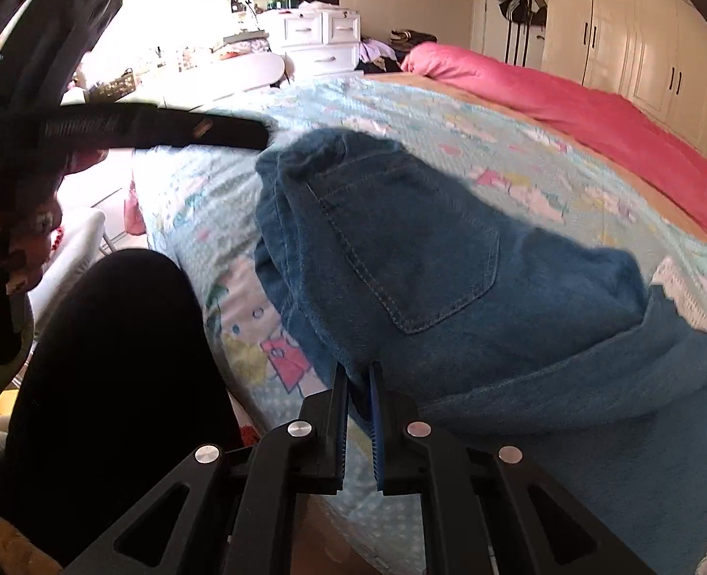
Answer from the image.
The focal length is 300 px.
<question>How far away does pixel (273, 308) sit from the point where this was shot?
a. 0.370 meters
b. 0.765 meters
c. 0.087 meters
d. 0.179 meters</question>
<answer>d. 0.179 meters</answer>
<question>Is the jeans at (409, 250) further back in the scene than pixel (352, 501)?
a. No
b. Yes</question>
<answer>b. Yes</answer>
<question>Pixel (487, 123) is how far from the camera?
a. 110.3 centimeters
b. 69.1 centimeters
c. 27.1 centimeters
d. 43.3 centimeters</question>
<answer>d. 43.3 centimeters</answer>
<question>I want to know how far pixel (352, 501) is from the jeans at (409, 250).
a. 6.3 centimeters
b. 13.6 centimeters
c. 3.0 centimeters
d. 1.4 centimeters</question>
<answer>b. 13.6 centimeters</answer>
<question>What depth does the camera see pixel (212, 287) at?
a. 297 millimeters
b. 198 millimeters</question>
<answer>b. 198 millimeters</answer>
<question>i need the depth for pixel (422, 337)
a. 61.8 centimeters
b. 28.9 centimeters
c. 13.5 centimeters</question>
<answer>c. 13.5 centimeters</answer>
